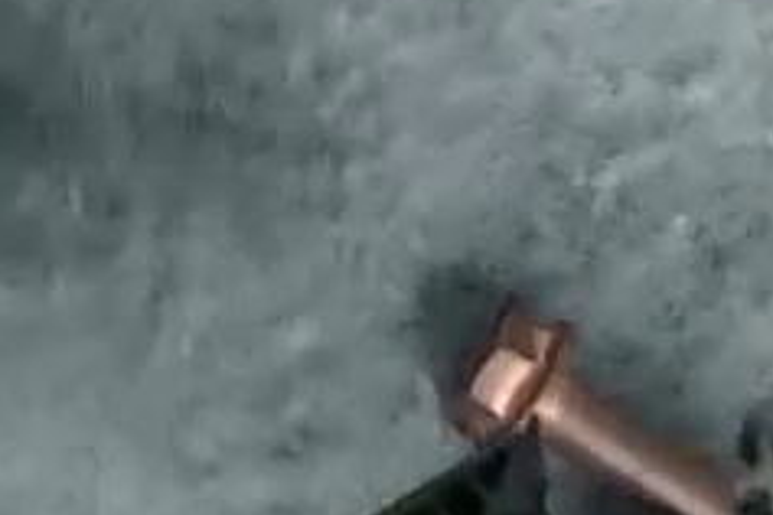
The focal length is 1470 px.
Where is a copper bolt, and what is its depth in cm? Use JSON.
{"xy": [520, 379], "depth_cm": 18.0}
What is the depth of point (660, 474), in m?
0.186
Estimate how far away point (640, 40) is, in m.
0.206
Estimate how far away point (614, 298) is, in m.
0.198
